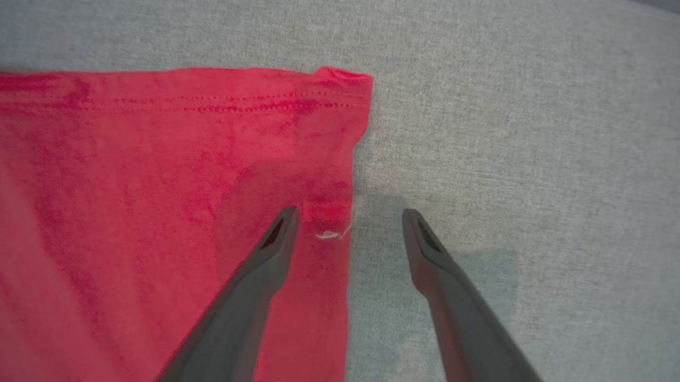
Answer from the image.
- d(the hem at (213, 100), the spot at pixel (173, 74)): 24 millimeters
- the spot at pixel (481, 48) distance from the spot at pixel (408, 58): 38 millimeters
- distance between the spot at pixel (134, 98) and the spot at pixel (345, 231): 118 millimeters
